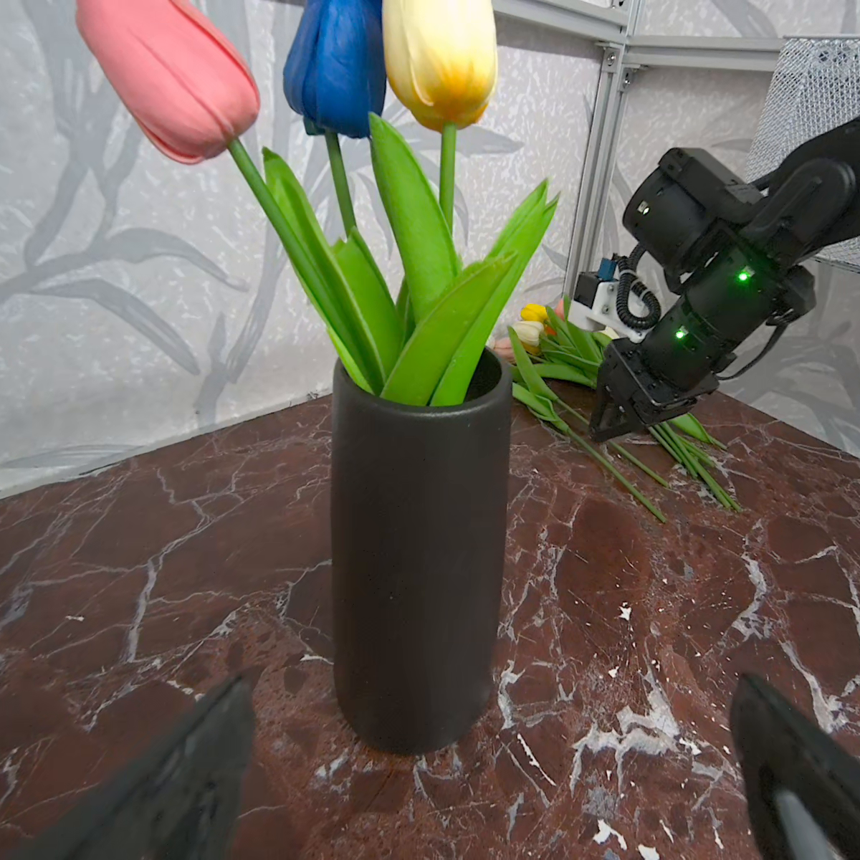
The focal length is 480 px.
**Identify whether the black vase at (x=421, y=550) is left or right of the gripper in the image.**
Left.

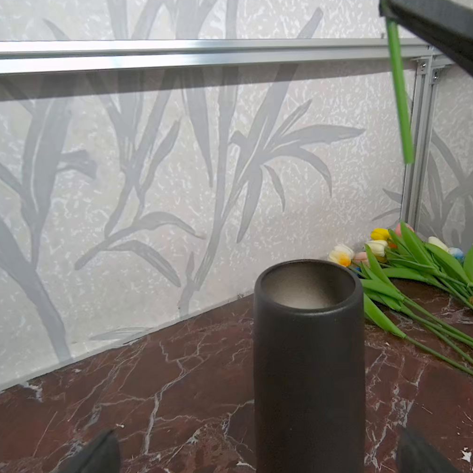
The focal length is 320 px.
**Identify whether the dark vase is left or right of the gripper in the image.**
Right.

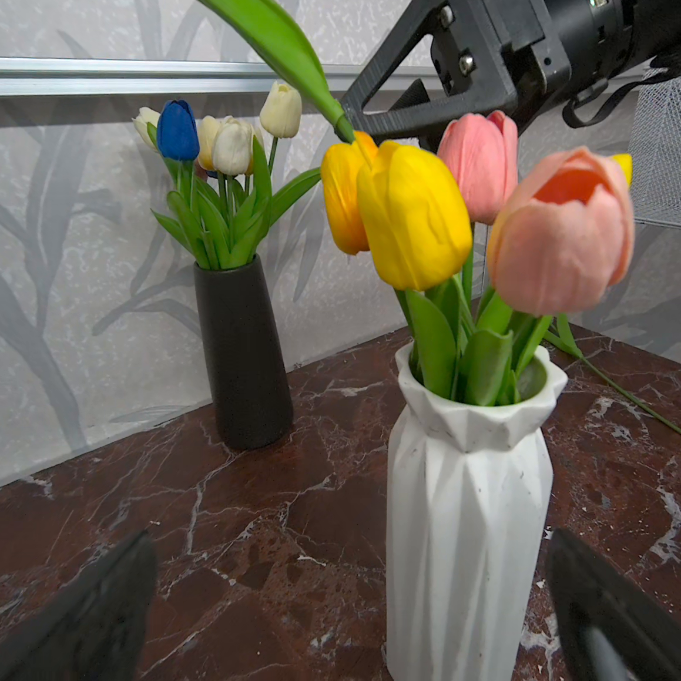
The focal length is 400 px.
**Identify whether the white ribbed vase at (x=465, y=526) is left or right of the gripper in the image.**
Right.

